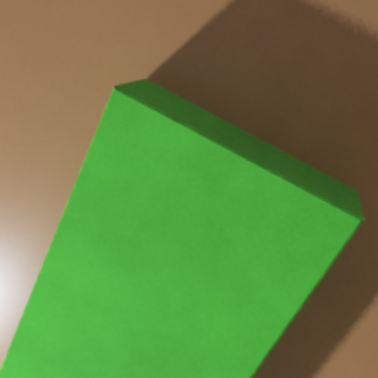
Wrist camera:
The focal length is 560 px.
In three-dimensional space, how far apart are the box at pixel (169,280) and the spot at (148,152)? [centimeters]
4.6 cm

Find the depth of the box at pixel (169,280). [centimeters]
20.1 cm

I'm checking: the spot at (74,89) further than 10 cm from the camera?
yes

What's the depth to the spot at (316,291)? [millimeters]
233 mm

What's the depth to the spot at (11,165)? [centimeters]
24.7 cm

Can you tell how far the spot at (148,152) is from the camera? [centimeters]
19.2 cm

